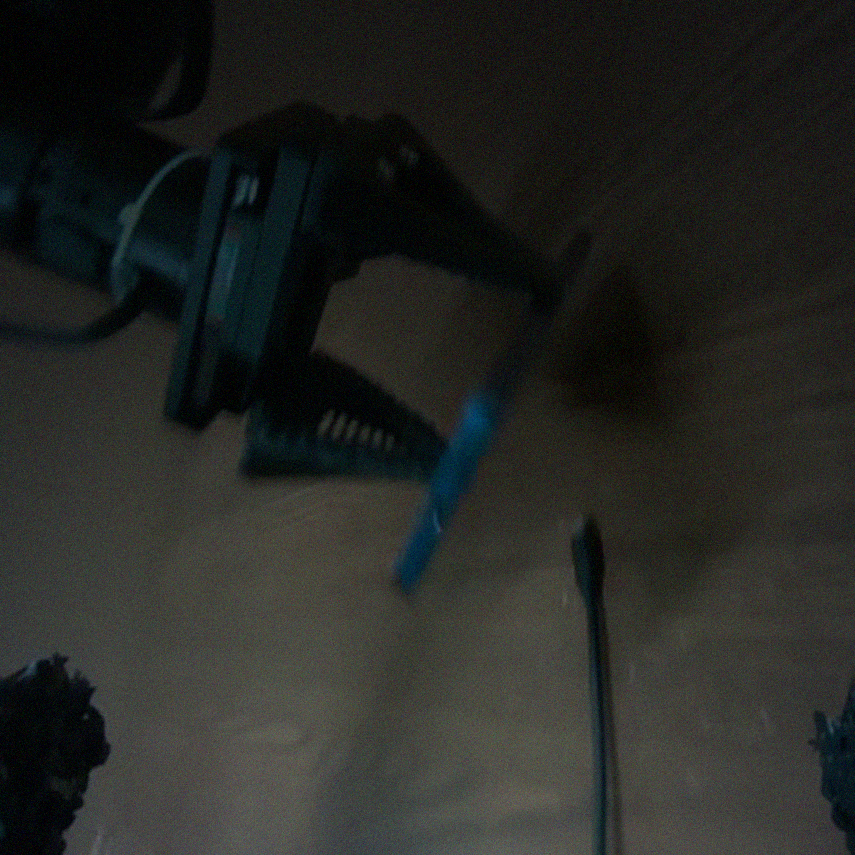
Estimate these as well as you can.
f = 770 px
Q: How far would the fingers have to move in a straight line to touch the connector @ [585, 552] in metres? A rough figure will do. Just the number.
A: 0.21
